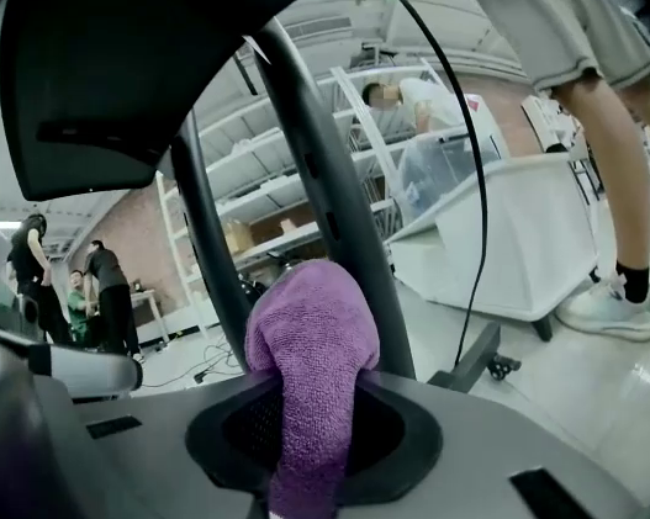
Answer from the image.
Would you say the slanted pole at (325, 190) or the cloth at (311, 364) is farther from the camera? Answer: slanted pole
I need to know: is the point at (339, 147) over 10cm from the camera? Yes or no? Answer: Yes
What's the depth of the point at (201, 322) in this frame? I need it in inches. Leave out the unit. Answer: 57.6
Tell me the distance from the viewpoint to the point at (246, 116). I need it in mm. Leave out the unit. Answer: 1465
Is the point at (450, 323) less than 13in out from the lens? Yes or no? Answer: No
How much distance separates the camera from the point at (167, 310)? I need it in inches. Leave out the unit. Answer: 84.8
